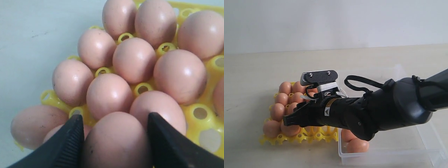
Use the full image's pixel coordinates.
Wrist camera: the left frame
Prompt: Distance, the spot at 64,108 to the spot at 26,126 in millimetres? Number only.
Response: 38

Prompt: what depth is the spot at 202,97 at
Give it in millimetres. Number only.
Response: 145

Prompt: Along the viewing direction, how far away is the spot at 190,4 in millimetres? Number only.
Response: 195

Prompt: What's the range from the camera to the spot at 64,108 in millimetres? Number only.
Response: 190

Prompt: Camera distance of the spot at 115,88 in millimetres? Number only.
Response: 147

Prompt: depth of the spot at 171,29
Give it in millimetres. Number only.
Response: 173

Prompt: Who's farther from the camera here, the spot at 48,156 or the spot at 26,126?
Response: spot at 26,126

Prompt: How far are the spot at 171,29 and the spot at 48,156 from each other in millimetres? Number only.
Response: 150

